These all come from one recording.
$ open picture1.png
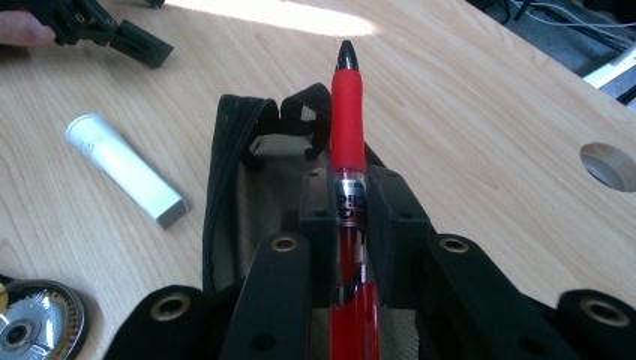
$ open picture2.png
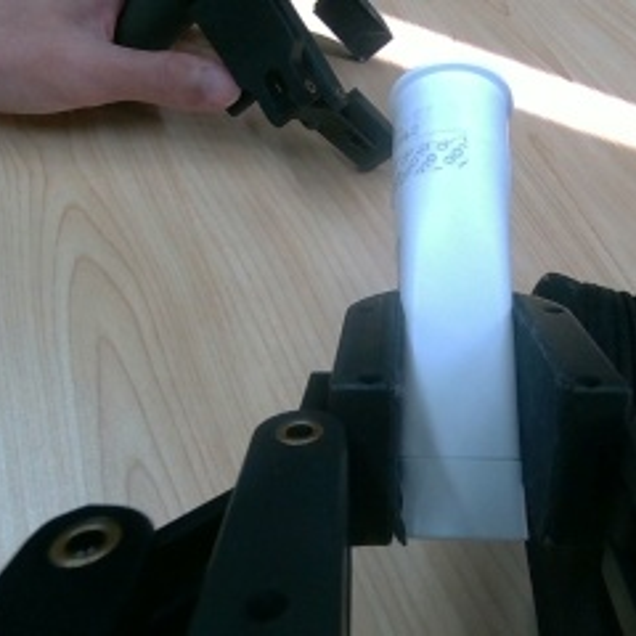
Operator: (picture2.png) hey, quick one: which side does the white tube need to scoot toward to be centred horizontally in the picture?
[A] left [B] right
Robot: A
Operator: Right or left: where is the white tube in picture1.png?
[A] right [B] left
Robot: B
